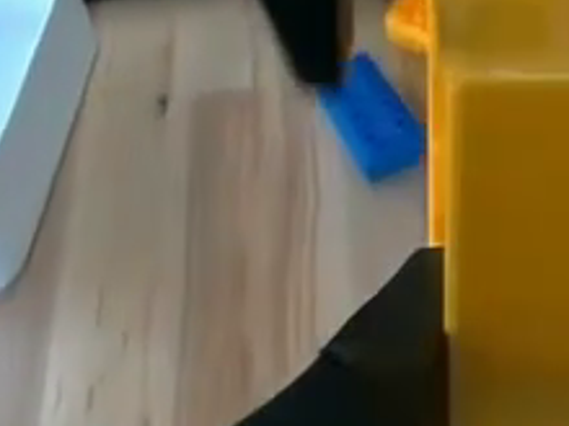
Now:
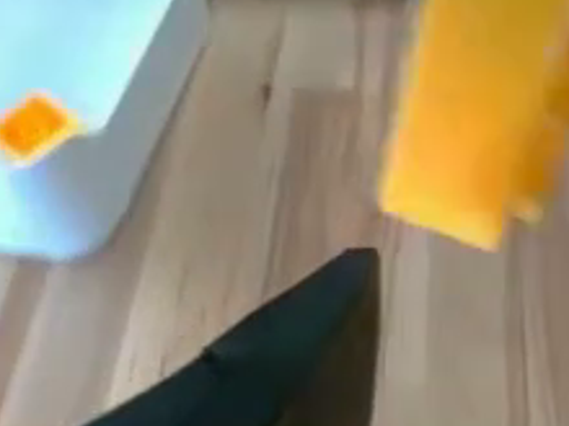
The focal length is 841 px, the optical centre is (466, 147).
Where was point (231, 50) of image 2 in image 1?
[121, 65]
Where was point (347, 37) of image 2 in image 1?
[241, 34]
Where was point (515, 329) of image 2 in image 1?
hidden
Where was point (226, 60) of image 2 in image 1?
[117, 76]
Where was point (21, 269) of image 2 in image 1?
out of view
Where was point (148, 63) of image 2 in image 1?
[31, 90]
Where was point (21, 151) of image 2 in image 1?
out of view
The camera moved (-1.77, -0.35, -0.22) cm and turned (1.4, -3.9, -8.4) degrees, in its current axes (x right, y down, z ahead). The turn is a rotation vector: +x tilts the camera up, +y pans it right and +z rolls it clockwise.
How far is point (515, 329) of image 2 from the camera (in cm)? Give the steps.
In image 1: hidden, so can't triangulate
Depth by eye: about 36.8 cm
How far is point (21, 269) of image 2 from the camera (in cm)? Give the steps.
In image 1: out of view, so can't triangulate
Depth by eye: about 38.6 cm
